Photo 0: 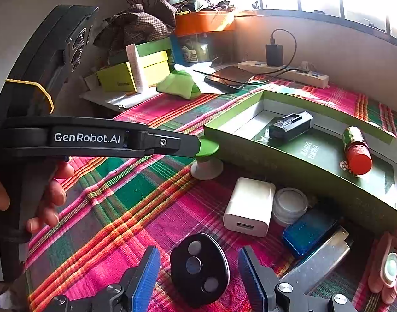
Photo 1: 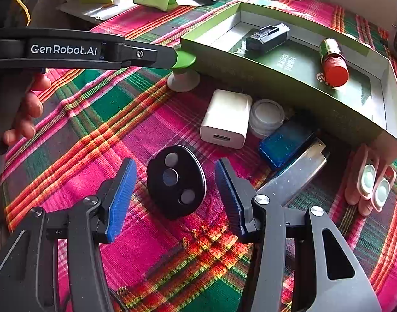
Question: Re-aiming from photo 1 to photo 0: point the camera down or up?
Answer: up

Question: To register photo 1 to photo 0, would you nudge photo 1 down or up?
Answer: down

